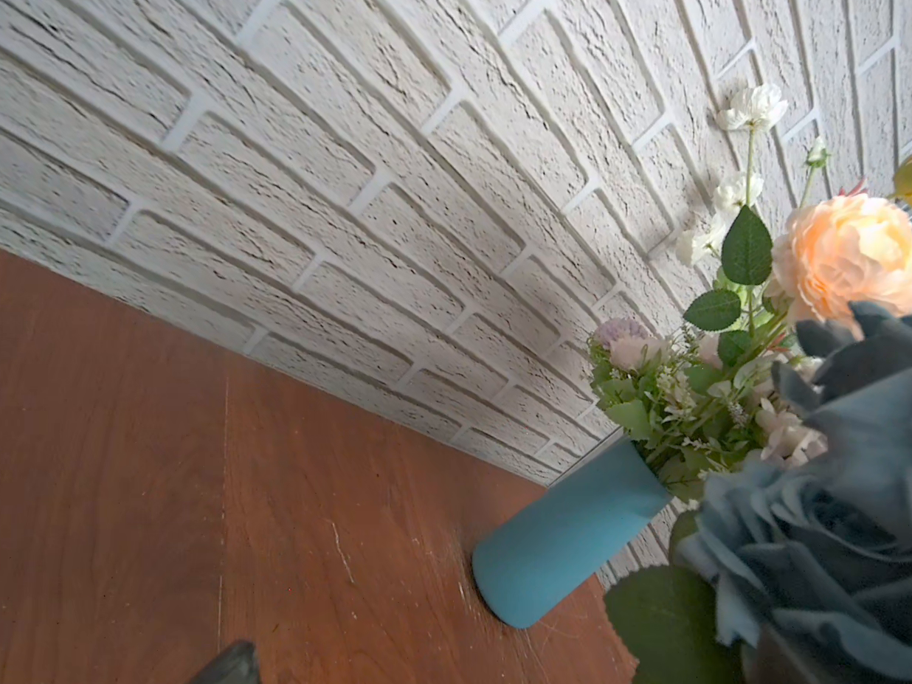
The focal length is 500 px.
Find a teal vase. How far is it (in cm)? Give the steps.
Pixel: (568, 536)
Edges: (484, 599), (652, 471)
Span in the image = √((652 - 484)² + (599 - 471)²) = 211 px
Physical span ≈ 21.1 cm
Distance from the camera = focal length · physical span / span in the image = 500 · 21.1 / 211 = 50.0 cm
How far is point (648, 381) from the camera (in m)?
0.45
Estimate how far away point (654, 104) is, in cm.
49.1
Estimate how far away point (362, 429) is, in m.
0.55
